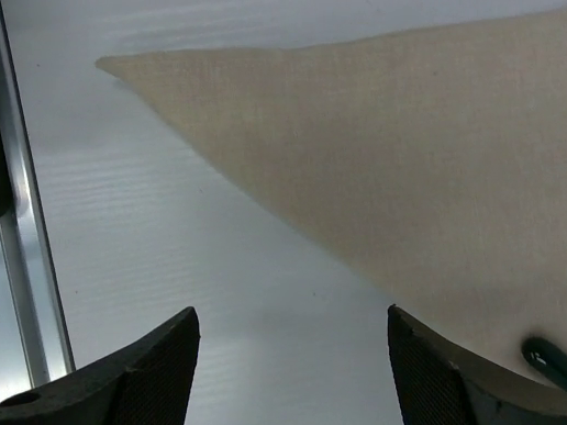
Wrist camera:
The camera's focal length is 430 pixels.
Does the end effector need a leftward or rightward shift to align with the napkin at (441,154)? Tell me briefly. Looks like right.
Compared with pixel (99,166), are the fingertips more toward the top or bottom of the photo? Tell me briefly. The fingertips are nearer the bottom of the photo than pixel (99,166).
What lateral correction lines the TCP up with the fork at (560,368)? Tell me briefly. From here, 13.5 centimetres right.
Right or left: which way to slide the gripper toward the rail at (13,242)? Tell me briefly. Left, I think.
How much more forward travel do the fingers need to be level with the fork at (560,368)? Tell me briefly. The fork at (560,368): 1.3 centimetres.
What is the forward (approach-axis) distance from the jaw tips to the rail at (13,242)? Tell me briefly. Close to 6.0 centimetres.
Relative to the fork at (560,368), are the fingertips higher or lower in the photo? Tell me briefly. The fingertips are higher in the photo.
